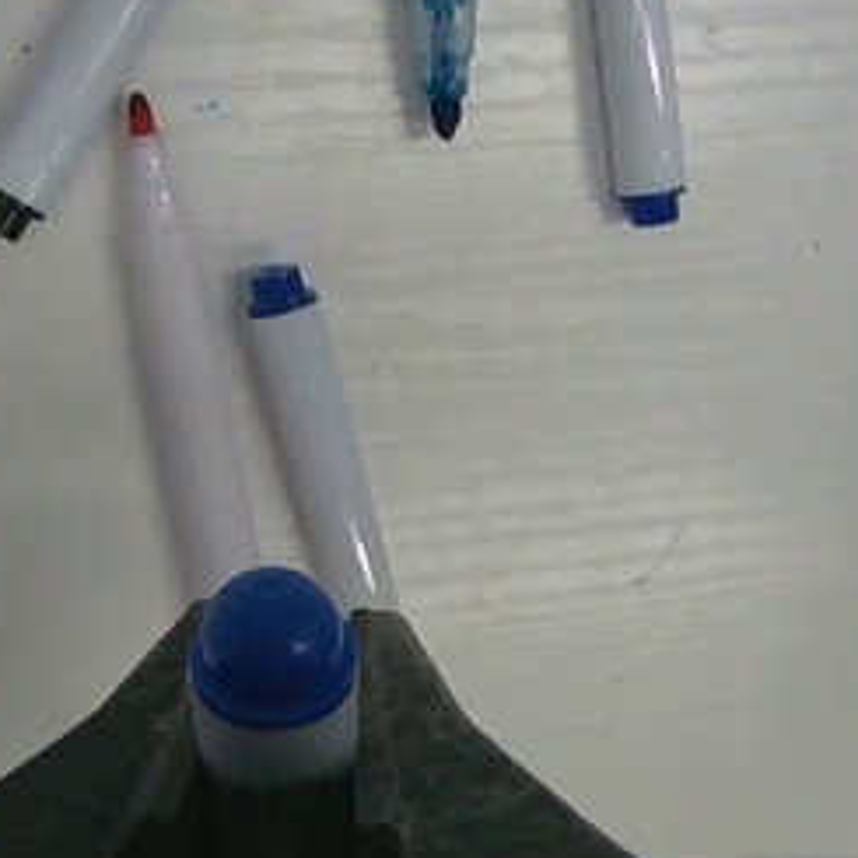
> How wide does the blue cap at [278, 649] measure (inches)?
I'd estimate 0.5 inches.
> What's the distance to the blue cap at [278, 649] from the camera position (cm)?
That's 10.2 centimeters.
